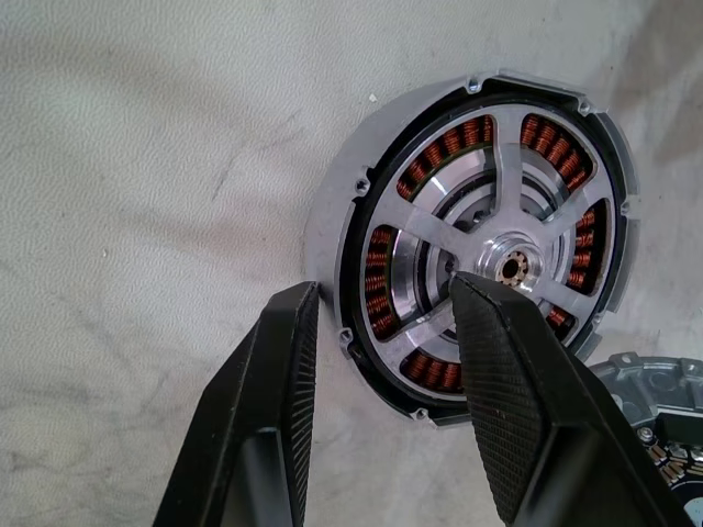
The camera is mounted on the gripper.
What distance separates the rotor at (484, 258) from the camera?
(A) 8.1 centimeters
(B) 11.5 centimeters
B
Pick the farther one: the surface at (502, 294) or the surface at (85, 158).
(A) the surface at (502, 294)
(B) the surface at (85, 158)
B
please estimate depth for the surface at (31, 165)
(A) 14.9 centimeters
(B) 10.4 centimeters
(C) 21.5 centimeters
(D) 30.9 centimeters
B
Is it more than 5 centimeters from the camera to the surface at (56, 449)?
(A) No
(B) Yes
B
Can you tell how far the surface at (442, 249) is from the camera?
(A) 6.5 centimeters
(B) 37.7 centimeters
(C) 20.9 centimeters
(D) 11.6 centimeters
D
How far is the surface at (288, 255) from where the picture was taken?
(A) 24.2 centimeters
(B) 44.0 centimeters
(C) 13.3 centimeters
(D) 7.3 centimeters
C
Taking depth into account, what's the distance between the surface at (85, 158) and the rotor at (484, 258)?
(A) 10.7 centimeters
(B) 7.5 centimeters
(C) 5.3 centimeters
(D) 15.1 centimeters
A
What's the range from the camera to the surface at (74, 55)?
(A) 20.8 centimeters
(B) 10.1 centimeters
B
